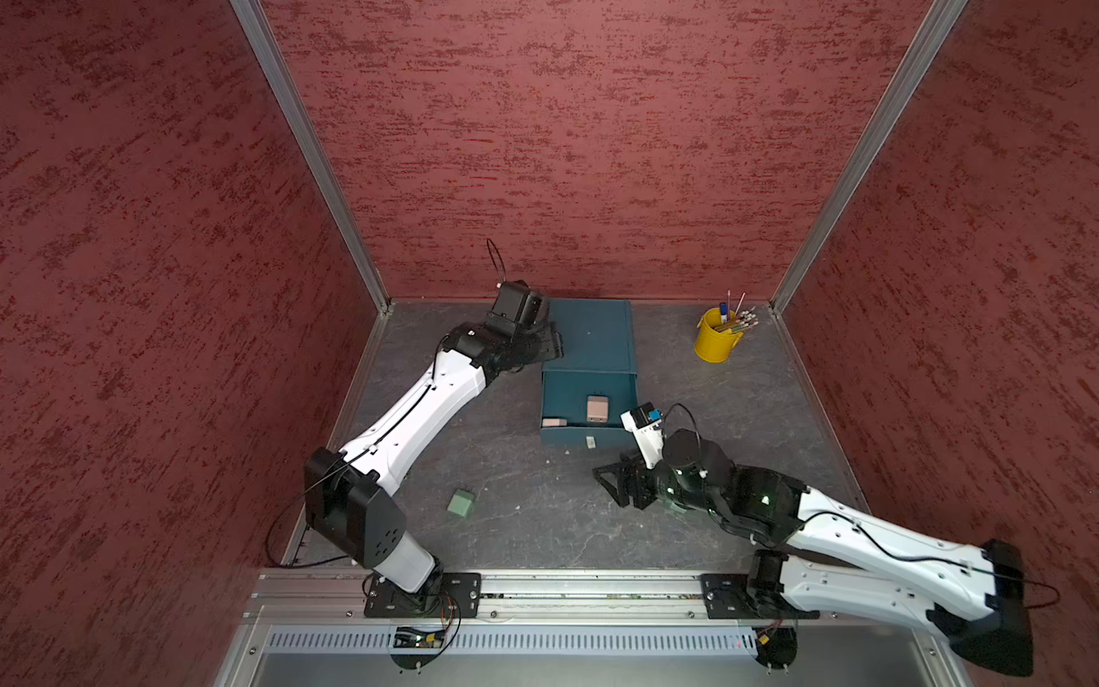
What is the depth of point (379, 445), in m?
0.450
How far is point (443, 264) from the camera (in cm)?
116.9
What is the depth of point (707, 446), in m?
0.519
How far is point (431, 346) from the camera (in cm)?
113.6
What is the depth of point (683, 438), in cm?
54.7
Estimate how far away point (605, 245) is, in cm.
111.6
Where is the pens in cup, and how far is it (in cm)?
(739, 319), 96.8 cm
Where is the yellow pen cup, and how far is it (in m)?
(713, 345), 1.059 m
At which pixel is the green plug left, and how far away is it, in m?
(462, 503), 0.842 m
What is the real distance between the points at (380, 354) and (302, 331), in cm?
25.2
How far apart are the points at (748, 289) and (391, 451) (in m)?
1.119
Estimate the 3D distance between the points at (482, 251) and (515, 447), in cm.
53.2
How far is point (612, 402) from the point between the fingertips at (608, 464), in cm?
15.3
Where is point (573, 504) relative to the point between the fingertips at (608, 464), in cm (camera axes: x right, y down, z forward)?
-5.5, 12.9, 15.2
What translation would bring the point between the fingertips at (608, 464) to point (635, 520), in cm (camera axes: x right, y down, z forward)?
7.0, 15.3, 13.3
